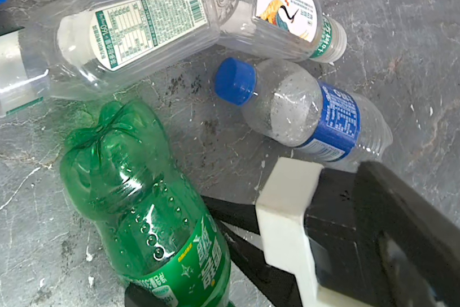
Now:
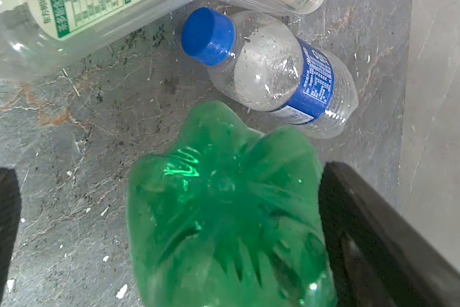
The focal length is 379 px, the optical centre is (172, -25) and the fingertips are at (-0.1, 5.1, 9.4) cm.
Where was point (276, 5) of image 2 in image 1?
[287, 49]
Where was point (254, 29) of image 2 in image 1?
[282, 76]
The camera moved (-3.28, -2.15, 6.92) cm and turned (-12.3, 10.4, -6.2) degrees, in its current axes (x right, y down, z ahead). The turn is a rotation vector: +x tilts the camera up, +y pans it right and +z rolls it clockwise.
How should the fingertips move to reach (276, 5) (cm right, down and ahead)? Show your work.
In image 1: (287, 49)
Lens distortion: small
Corrected for the turn = (287, 49) rotated by (12.3, -10.4, 6.2) degrees = (210, -27)
Disparity in x = 210 − 276 = -66 px
Pixels from centre = 210 − 172 = 38 px
Depth = (focal length × move right − pixels from centre × move ahead) ÷ disparity = (379 × (-3.28) − 38 × 6.92) ÷ (-66) = (-1243.12 − 262.96) ÷ (-66) = -1506.08 ÷ (-66) = 22.8 cm
Right of the camera = (x − centre x) × depth ÷ focal length = (276 − 172) × 22.8 ÷ 379 = 6.3 cm
Down from the camera = (y − centre y) × depth ÷ focal length = (5 − (-25)) × 22.8 ÷ 379 = 1.8 cm
From the fingertips = (right, down, depth) − fingertips = (6.3, 1.8, 22.8) − (-0.1, 5.1, 9.4) = (6.4, -3.3, 13.4) cm
Between the fingers? no
